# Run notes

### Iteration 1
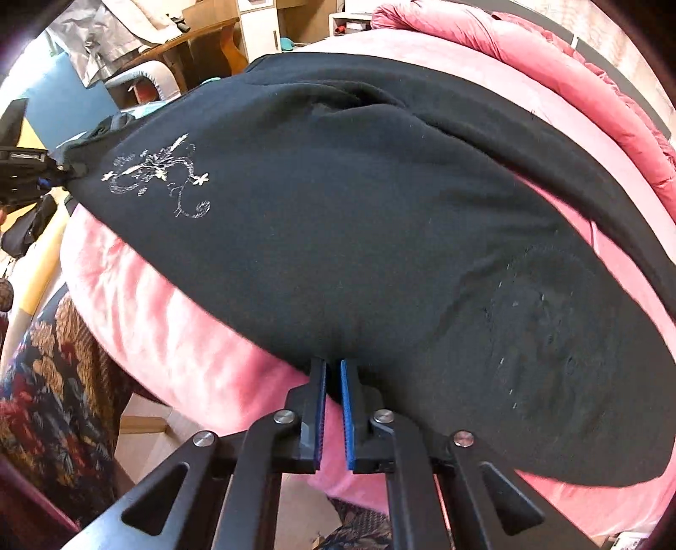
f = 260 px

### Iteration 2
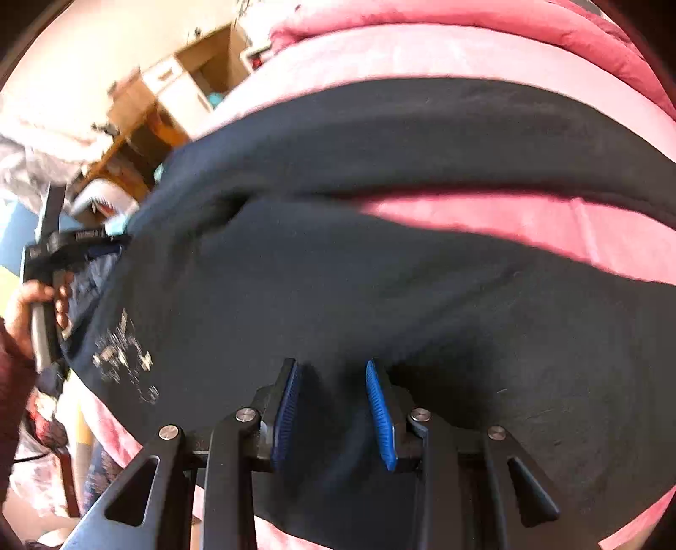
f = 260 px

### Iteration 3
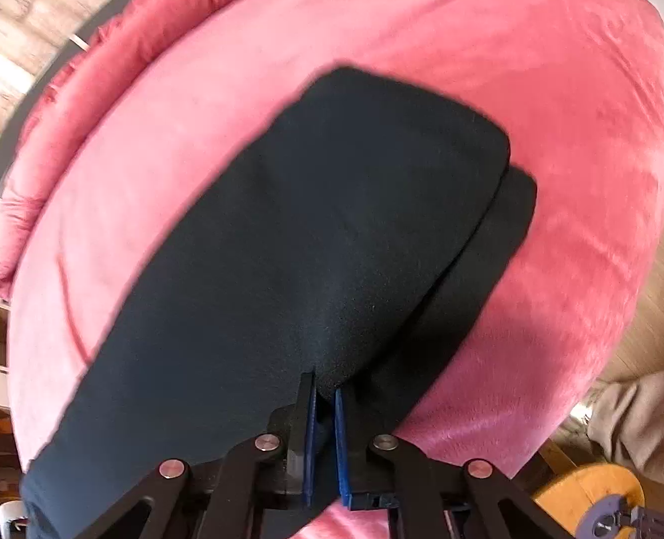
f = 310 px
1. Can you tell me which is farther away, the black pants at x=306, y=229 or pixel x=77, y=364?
Pixel x=77, y=364
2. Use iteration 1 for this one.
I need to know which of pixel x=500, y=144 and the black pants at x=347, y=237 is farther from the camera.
Pixel x=500, y=144
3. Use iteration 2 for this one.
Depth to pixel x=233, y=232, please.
18.3 centimetres
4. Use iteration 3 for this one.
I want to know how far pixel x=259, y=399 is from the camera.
13.9 centimetres
